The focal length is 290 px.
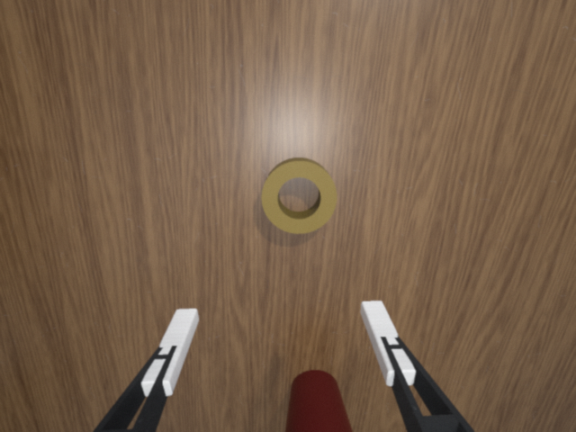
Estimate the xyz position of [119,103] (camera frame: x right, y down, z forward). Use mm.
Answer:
(-123, -83, 215)

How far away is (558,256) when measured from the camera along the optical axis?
0.25 metres

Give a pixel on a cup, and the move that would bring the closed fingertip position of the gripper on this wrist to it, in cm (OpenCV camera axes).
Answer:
[316,404], offset (2.8, 11.7, 11.4)

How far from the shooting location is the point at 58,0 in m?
0.20

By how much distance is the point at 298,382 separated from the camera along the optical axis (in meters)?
0.29

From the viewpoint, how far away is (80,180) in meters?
0.23

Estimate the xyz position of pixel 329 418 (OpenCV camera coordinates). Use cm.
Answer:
(3.4, 16.6, 24.0)

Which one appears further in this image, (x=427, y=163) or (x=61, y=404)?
(x=61, y=404)

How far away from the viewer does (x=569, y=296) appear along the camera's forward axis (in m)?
0.26

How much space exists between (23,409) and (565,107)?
572 mm

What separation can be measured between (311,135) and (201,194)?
0.10 m

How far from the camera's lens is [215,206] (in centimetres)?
24.0

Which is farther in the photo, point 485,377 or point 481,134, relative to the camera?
point 485,377

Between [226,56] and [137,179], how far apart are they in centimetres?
11.6

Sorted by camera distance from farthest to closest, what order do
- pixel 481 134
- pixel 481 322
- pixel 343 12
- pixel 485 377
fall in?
pixel 485 377 → pixel 481 322 → pixel 481 134 → pixel 343 12

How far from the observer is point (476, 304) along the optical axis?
0.876 ft

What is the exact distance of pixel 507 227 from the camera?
0.24 metres
